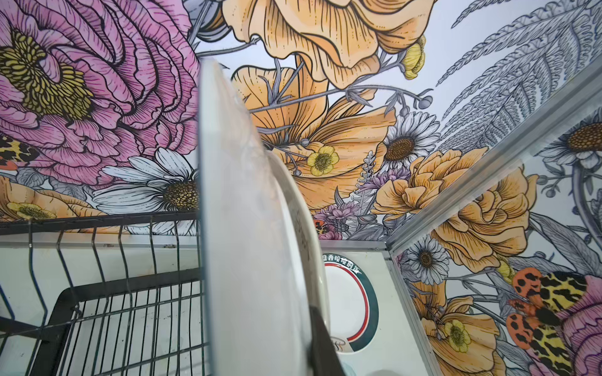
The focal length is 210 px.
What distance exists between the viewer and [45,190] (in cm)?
35.2

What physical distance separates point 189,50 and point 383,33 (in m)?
0.226

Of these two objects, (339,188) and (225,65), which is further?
(339,188)

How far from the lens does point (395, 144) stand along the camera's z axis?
1.244 feet

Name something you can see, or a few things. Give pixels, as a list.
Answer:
- white plate (248, 228)

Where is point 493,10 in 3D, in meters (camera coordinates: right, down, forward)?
(0.232, -0.207, 0.248)

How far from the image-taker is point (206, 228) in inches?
2.49

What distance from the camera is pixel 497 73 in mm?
304

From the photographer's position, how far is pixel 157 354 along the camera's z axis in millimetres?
345

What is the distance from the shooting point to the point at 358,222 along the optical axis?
56.5cm

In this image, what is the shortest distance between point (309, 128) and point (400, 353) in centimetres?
48.8

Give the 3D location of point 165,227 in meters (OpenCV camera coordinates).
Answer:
(-0.289, 0.058, 0.469)

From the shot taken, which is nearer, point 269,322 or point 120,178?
point 269,322

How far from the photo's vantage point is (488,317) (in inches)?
16.89

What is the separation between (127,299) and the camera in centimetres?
37.7

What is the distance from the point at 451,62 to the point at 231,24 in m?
0.287

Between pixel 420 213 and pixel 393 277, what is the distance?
18.6 centimetres

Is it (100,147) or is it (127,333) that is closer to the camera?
(100,147)
